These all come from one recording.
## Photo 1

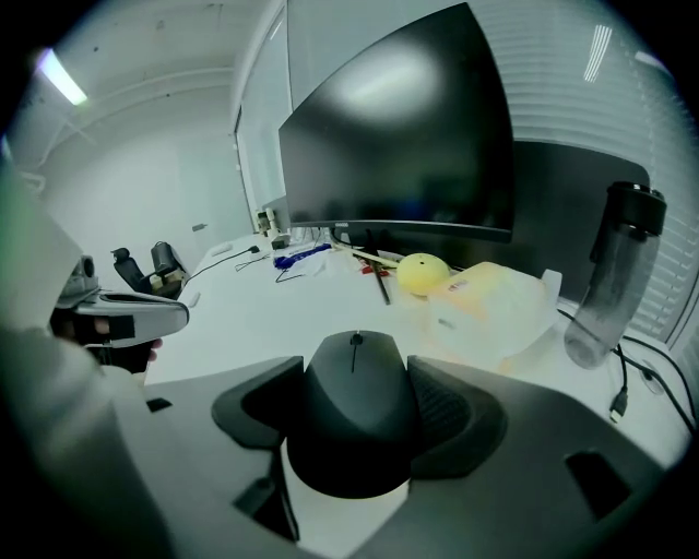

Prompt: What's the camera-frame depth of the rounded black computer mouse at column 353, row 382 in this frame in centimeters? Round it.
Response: 7

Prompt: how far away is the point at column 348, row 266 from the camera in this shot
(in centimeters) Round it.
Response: 40

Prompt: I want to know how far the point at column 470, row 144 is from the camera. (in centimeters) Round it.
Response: 14

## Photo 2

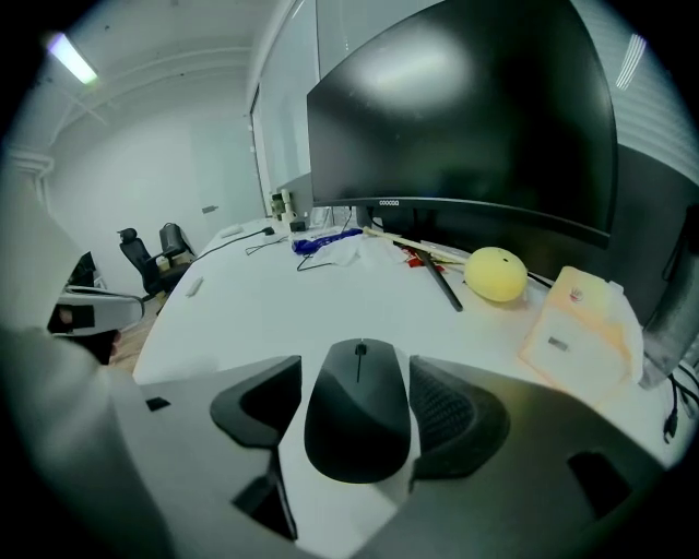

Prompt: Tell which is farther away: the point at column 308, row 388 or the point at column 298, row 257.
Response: point at column 298, row 257

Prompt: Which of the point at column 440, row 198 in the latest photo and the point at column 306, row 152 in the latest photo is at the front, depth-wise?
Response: point at column 440, row 198 in the latest photo

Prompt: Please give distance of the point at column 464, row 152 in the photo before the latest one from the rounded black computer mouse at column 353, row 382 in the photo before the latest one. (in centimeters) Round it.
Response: 25

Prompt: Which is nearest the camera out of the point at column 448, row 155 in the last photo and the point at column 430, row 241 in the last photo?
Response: point at column 448, row 155 in the last photo

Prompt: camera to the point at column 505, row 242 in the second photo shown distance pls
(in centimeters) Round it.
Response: 23

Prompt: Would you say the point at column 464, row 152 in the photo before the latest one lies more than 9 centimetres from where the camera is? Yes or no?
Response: yes

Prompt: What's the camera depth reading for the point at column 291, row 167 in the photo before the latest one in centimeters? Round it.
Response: 44

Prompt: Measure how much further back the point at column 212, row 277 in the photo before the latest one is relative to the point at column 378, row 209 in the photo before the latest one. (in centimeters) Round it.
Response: 22

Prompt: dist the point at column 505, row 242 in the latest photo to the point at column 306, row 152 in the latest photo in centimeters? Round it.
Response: 102

